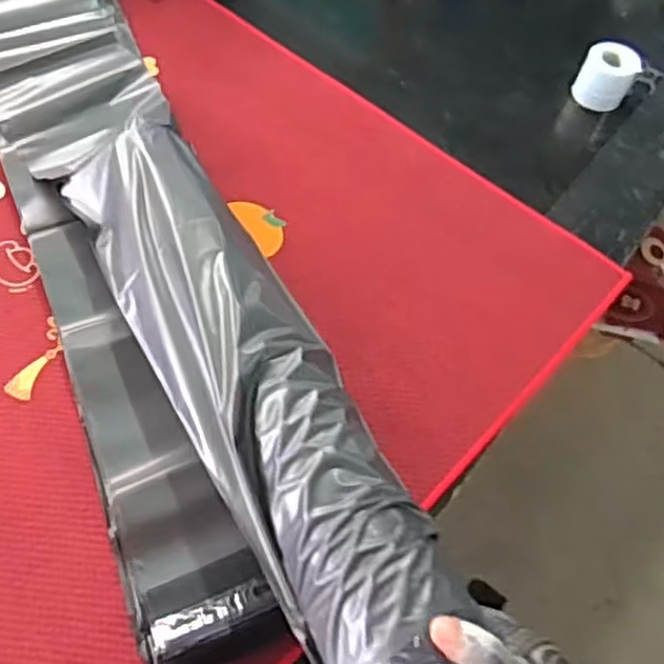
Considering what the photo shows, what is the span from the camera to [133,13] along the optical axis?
3.292 ft

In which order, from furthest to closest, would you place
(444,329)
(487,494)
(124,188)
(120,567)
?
(487,494), (444,329), (124,188), (120,567)

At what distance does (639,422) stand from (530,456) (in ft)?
0.833

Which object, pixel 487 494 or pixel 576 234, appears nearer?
pixel 576 234

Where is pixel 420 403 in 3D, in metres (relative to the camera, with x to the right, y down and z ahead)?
(0.085, 0.069, 0.778)

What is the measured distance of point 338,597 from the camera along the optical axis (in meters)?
0.521

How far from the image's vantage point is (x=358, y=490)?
551 mm

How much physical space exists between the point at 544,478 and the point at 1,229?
117.9 cm

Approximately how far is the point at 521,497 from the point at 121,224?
3.601 ft

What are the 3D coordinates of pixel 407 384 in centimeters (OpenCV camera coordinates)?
(7.4, 5.1, 78.8)

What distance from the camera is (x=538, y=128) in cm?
101.2

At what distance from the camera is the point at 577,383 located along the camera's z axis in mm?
1693

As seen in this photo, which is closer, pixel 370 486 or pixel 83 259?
pixel 370 486

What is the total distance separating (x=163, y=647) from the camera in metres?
0.597

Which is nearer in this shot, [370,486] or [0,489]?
[370,486]

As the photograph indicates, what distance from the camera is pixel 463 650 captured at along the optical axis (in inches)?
19.15

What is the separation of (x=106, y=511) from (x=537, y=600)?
1048mm

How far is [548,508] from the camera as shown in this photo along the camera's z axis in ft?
5.116

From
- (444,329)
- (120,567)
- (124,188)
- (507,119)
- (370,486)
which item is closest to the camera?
(370,486)

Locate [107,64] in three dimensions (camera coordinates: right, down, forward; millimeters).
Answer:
(-294, -351, 919)

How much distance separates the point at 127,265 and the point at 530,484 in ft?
3.627

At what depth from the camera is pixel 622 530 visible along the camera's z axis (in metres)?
1.568

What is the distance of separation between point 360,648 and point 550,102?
0.779m
